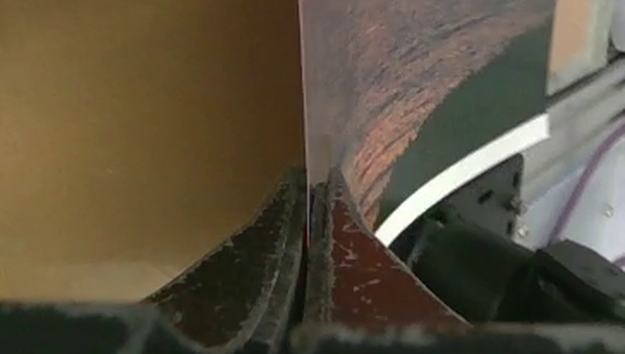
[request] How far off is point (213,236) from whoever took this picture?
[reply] 29.3cm.
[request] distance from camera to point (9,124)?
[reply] 21.7cm.
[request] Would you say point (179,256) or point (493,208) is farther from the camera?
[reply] Point (493,208).
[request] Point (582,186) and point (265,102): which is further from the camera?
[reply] Point (582,186).
